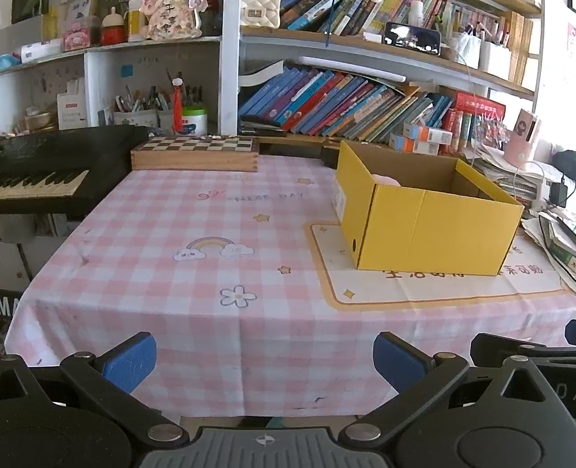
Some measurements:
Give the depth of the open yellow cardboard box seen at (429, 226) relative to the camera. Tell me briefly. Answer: Close to 0.395 metres.
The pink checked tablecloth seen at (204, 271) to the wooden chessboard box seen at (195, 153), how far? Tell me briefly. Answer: They're about 0.379 metres apart.
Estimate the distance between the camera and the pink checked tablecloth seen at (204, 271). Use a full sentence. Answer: The camera is 0.393 metres from the pink checked tablecloth seen at (204, 271).
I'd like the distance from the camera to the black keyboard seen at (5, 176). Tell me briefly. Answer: Somewhere near 0.601 metres.
